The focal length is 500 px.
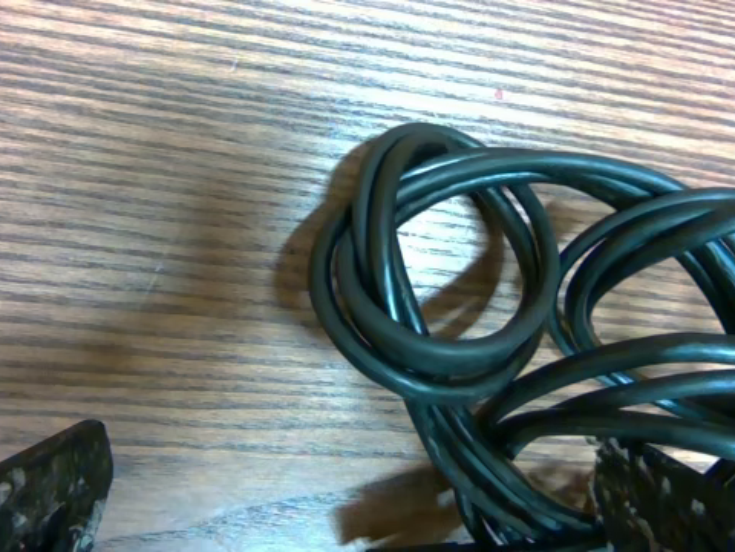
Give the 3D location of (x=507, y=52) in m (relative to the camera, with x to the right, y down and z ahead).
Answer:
(0.037, -0.059, 0.131)

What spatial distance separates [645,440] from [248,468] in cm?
8.9

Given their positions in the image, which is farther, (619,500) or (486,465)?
(486,465)

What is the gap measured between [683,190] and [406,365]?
2.84 inches

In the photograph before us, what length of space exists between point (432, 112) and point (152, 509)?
12.1 cm

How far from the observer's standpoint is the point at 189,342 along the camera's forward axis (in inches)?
4.72

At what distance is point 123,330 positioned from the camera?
0.117m

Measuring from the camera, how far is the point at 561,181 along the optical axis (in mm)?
119

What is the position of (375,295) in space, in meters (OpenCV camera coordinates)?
(0.002, 0.004, 0.103)

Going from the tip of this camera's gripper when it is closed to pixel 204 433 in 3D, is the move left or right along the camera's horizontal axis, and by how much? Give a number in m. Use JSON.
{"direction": "left", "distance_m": 0.038}

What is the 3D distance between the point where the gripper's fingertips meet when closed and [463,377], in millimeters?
26

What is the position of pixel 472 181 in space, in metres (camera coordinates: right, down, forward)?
(0.025, -0.022, 0.118)

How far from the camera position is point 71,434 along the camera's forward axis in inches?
3.29

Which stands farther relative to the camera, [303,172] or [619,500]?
[303,172]

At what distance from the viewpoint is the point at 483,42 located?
5.10 inches

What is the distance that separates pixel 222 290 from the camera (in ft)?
0.397

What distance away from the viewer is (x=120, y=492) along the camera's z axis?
11.9 cm

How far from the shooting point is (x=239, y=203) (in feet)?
0.396

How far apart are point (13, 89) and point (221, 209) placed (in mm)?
53

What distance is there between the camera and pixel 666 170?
0.141m

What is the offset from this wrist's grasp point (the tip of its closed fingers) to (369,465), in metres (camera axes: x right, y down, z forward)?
(0.003, 0.016, 0.034)

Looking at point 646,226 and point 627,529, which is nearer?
point 627,529

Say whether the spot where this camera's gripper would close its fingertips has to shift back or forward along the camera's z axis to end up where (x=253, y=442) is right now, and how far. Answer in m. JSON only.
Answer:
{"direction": "forward", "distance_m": 0.029}

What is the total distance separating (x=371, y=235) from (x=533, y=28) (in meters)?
0.077
